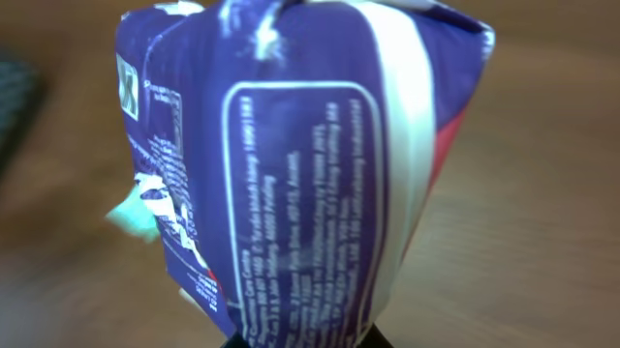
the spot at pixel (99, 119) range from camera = 0.54m.
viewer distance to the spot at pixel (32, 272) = 0.47m.
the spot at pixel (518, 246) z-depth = 0.37m.
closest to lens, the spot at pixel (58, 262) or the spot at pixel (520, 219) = The spot at pixel (520, 219).
